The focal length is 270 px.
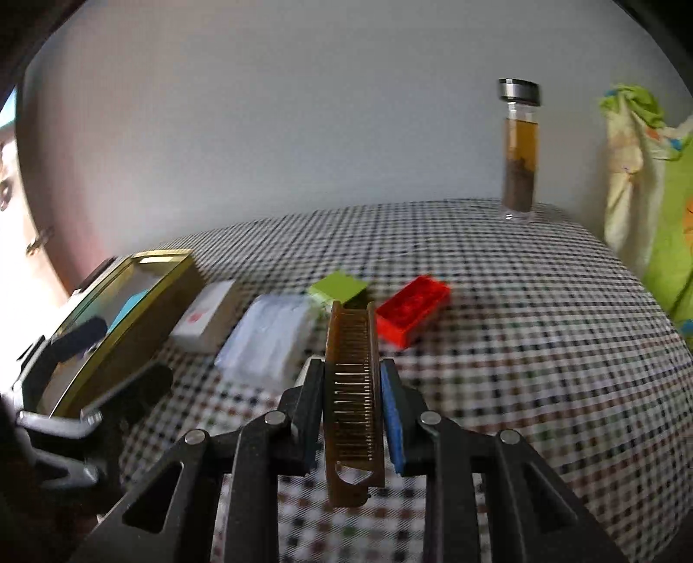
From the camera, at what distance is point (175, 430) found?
0.150 metres

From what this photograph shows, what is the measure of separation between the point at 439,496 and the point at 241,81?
1.766ft

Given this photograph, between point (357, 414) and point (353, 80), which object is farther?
point (353, 80)

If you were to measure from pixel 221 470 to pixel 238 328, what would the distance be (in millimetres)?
146

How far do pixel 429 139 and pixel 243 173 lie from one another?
1.096 feet

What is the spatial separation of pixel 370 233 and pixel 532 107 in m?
0.307

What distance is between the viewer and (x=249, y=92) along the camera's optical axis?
0.329 m

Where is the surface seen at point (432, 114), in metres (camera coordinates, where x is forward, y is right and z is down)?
(0.334, 0.132, -0.291)

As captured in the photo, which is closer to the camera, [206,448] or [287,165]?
[206,448]

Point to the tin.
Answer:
(129, 303)

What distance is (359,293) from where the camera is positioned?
0.201m

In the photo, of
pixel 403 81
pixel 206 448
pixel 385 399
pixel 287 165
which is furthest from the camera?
pixel 287 165

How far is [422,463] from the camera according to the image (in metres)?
0.063

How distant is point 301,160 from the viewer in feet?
1.335

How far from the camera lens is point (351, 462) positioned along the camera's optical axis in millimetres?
86

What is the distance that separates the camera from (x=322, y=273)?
0.929ft

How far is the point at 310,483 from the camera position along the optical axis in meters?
0.120

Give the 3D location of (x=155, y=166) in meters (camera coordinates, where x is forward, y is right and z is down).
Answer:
(0.415, -0.428, -0.288)

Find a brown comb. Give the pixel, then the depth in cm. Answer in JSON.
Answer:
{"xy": [352, 372], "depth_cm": 11.4}
